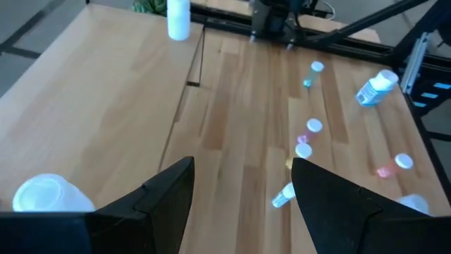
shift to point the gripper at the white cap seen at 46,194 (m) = left 0.133, down 0.039
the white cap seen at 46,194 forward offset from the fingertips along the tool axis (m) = 0.033
